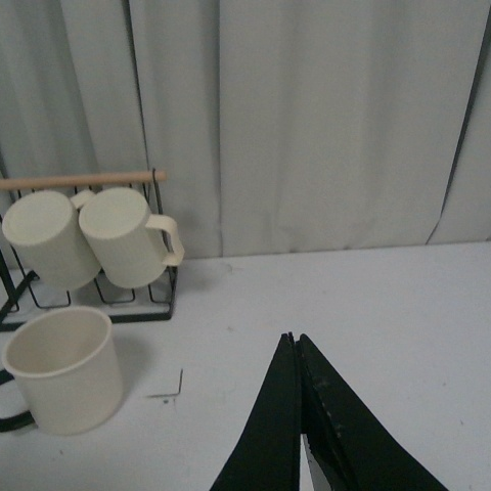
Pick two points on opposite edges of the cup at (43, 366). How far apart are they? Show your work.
Physical size ≈ 10.9 cm
Edges: (35, 318), (56, 434)
Size in the image = √((56 - 35)² + (434 - 318)²) = 118 px
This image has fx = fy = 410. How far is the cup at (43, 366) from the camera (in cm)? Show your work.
Depth = focal length · physical size / size in the image = 410 · 10.9 / 118 = 37.9 cm
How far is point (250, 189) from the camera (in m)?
0.57
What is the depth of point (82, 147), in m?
0.54
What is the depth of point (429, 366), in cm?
44.6
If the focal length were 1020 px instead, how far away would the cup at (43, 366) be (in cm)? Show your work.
Depth = focal length · physical size / size in the image = 1020 · 10.9 / 118 = 94.2 cm
